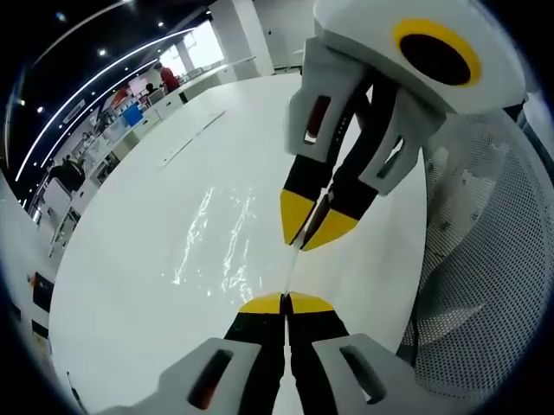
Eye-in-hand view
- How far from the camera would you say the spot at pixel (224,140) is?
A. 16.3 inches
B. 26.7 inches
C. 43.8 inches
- A. 16.3 inches
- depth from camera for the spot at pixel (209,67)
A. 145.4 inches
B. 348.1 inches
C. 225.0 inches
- A. 145.4 inches
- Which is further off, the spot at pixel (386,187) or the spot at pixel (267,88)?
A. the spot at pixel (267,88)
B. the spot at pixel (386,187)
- A. the spot at pixel (267,88)
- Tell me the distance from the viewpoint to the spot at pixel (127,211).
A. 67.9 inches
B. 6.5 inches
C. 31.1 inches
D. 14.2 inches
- D. 14.2 inches
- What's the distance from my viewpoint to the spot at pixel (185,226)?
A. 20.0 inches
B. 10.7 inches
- B. 10.7 inches
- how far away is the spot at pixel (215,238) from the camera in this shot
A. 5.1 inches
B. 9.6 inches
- B. 9.6 inches
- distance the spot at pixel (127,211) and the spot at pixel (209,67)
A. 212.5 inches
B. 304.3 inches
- A. 212.5 inches
